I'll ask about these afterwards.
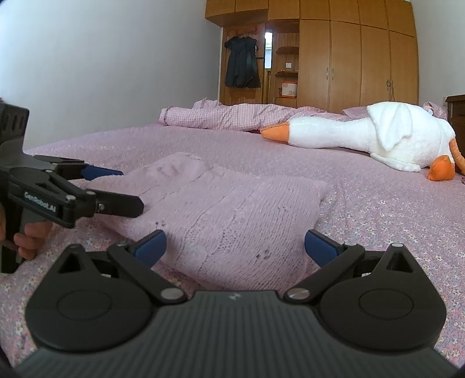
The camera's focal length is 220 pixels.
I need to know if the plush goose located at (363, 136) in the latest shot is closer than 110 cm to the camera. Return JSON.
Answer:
{"answer": true}
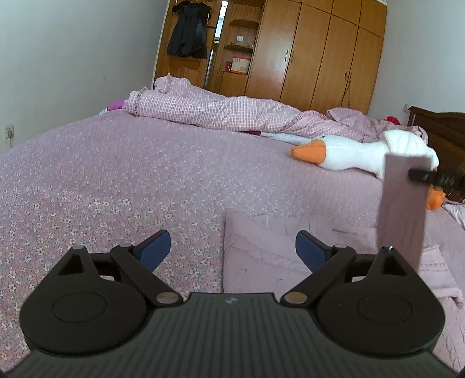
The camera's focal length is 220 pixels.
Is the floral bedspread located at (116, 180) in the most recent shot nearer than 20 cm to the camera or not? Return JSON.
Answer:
{"answer": false}
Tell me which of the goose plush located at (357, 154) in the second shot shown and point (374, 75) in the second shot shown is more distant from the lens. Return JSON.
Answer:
{"answer": "point (374, 75) in the second shot shown"}
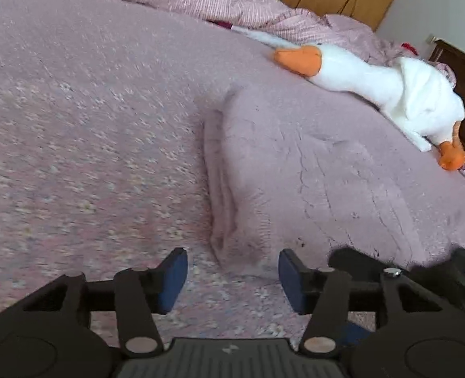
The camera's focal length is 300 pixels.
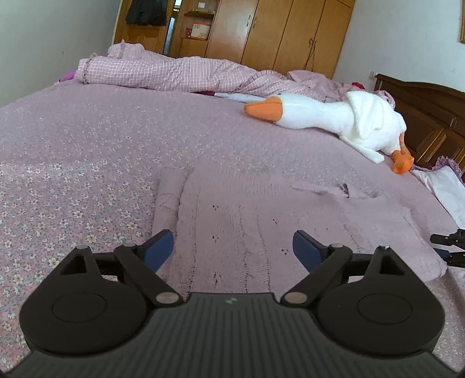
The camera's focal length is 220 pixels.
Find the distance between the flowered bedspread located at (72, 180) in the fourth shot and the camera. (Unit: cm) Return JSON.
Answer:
{"answer_cm": 24}
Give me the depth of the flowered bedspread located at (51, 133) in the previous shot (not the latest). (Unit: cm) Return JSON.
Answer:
{"answer_cm": 23}
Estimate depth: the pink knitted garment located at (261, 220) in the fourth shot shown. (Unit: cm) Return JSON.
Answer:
{"answer_cm": 27}
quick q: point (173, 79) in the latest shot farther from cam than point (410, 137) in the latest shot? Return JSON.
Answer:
{"answer": false}
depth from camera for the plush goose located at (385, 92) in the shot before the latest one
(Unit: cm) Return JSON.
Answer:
{"answer_cm": 83}
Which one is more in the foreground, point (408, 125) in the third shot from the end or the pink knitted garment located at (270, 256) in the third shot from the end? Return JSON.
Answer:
{"answer": "pink knitted garment located at (270, 256) in the third shot from the end"}
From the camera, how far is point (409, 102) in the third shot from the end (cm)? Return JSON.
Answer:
{"answer_cm": 160}
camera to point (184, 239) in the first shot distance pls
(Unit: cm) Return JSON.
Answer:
{"answer_cm": 15}
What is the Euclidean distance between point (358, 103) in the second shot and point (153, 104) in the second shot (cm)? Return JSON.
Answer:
{"answer_cm": 271}
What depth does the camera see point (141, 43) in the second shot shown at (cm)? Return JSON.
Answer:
{"answer_cm": 234}
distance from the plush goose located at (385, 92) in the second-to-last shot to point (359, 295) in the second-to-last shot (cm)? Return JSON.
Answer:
{"answer_cm": 92}
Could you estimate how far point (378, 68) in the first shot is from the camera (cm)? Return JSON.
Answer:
{"answer_cm": 202}
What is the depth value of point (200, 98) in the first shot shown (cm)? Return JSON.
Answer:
{"answer_cm": 327}
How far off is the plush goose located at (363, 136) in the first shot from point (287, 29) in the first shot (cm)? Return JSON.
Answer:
{"answer_cm": 289}
